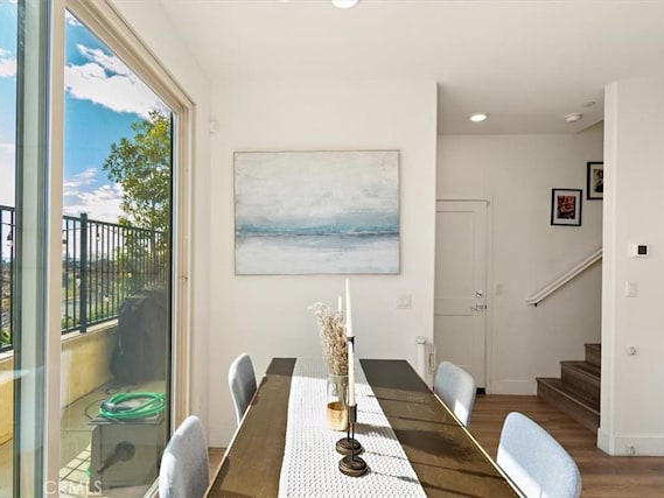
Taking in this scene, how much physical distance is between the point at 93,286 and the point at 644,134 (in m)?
3.62

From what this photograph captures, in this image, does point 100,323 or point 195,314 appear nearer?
point 100,323

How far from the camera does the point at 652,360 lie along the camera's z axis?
9.59ft

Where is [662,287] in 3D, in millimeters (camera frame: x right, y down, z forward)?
(2360, 275, 2918)

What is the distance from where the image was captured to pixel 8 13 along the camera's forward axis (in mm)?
1133

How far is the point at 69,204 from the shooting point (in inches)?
56.9

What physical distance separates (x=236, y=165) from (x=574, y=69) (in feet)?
7.91

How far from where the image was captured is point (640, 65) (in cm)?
272

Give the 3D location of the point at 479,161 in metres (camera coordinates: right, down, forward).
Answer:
(1.53, -0.91, 4.20)

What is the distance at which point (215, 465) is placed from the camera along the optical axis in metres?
2.60

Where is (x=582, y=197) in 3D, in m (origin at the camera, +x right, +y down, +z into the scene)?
(2.59, -0.53, 4.19)

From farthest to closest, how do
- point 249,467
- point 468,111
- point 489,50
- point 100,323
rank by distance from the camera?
point 468,111 → point 489,50 → point 100,323 → point 249,467

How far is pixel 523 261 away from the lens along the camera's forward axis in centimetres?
421

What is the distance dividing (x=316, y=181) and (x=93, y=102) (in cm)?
154

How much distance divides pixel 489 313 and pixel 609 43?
2595 millimetres

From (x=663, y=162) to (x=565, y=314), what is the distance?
1806 mm

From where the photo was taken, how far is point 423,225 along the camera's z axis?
9.55 feet

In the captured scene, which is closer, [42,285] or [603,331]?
[42,285]

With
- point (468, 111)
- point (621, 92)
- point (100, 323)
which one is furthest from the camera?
point (468, 111)

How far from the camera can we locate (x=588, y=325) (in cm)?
419

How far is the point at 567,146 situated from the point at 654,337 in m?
2.11

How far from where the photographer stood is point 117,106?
5.90ft

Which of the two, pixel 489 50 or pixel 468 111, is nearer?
pixel 489 50
